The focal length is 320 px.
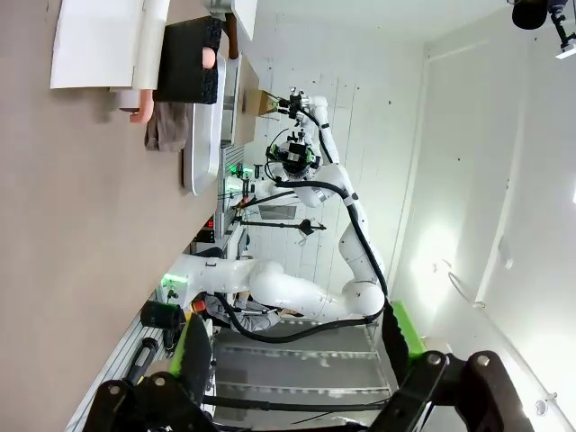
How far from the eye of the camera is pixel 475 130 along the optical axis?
2.345 metres

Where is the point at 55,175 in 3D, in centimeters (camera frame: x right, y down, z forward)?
(-23.6, -5.7, 25.8)

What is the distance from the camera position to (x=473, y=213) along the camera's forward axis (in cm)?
238.7

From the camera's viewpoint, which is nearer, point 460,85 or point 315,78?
point 460,85

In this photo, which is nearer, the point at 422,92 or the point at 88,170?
the point at 88,170

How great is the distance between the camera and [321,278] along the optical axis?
4171 mm

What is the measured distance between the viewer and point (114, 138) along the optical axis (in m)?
0.371

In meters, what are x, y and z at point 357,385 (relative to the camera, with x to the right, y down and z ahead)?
(0.736, 1.772, 3.439)

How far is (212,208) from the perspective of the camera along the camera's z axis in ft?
3.460

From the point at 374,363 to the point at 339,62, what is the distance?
12.180 ft

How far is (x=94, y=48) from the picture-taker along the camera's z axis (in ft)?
0.760

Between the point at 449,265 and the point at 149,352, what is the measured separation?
2.646 meters

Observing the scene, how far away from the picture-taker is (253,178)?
7.717ft

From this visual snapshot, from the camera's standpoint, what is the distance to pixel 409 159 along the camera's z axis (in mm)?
3735

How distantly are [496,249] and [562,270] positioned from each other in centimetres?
68.1

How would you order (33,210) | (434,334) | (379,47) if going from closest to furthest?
(33,210), (434,334), (379,47)

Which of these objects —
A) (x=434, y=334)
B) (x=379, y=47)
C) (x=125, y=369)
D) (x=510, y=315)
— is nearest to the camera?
(x=125, y=369)

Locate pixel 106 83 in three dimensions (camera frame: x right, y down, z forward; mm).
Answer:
(-180, -144, 254)

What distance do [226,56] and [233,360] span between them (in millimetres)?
3628

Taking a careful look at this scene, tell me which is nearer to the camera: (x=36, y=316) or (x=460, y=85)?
(x=36, y=316)

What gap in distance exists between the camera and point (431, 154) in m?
3.283

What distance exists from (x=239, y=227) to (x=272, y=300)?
5.889ft

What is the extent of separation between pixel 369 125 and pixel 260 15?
1845 mm
